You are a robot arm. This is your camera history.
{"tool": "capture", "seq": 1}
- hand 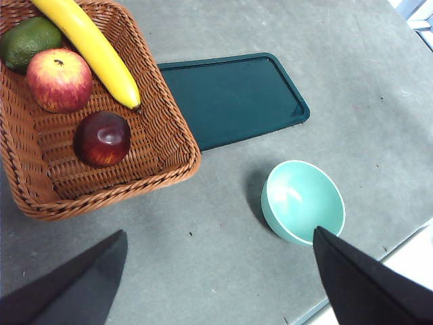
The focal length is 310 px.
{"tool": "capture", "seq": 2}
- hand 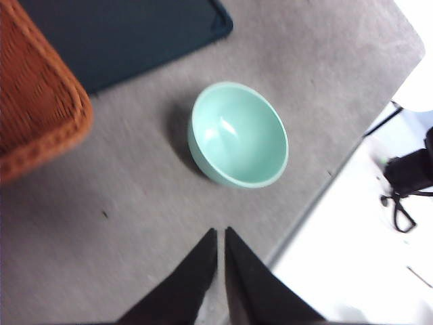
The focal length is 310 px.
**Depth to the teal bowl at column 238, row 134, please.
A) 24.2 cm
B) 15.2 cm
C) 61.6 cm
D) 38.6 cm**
D

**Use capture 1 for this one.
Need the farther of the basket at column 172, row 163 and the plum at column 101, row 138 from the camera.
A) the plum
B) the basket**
B

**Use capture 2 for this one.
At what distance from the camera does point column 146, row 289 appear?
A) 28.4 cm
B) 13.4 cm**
A

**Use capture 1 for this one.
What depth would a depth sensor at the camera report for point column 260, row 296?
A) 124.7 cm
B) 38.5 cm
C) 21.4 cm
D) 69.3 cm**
B

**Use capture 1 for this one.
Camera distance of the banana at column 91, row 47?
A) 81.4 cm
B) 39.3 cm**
B

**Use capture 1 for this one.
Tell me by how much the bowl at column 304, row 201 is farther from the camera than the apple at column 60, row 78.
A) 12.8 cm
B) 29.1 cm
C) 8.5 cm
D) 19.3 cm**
A

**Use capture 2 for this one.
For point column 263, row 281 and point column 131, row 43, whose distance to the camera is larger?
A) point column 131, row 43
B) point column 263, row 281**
A

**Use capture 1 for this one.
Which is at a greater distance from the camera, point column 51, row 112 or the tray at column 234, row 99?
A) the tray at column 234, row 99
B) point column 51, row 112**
A

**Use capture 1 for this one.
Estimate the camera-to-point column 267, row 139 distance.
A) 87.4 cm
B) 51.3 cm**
B

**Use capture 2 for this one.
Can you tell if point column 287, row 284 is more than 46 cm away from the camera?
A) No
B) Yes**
A

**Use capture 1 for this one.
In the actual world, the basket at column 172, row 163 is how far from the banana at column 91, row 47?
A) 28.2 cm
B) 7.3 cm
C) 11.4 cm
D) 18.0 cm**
D

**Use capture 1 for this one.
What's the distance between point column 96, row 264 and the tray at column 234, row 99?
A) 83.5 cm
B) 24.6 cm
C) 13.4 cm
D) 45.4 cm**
D

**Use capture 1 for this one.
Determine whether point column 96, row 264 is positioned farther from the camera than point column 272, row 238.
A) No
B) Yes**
A

